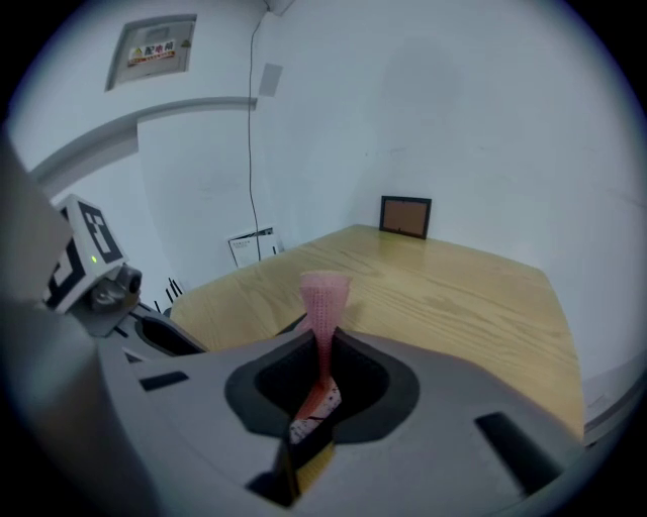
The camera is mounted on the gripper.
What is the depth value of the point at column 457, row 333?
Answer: 5.3 inches
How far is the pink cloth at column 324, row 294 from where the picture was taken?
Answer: 4.0 inches
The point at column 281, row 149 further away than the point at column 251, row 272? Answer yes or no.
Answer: yes
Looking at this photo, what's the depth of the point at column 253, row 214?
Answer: 34.0 inches
